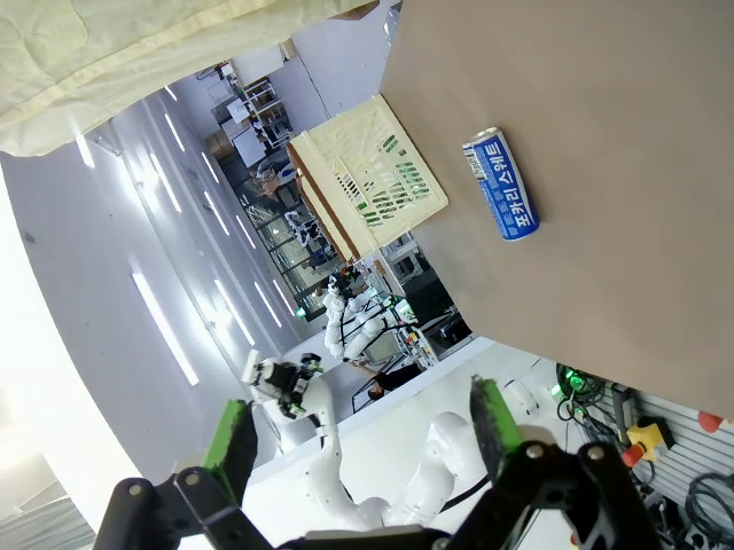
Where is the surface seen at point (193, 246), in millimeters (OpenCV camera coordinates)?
(-2283, -483, 5051)

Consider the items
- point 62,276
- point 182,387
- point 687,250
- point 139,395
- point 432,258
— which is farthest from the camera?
point 182,387

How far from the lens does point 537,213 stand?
0.49 metres

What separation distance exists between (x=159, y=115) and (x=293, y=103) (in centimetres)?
205.0

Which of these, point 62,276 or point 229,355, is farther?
point 229,355

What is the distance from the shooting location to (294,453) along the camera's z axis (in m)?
2.08

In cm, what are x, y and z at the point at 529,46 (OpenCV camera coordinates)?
(15.3, -22.4, 31.9)

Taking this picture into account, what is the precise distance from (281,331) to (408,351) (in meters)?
2.66

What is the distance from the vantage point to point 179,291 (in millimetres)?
4070

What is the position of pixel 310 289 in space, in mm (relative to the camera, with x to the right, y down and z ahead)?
(-825, 85, 5951)

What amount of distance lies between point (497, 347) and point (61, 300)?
256.0 cm

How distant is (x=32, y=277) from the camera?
71.75 inches

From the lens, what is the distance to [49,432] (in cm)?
170.8

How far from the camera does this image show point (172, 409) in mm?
2743

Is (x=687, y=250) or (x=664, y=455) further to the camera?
(x=664, y=455)

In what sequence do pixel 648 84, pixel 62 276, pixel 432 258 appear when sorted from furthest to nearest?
pixel 62 276 → pixel 432 258 → pixel 648 84

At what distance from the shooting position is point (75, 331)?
6.711ft

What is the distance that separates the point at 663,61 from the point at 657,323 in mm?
276

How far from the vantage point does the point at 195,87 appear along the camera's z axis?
214.71 inches

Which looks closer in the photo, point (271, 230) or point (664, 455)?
point (664, 455)

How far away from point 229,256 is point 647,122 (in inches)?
223.57

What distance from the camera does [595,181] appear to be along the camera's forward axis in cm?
34.9

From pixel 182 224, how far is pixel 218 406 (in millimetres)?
2682
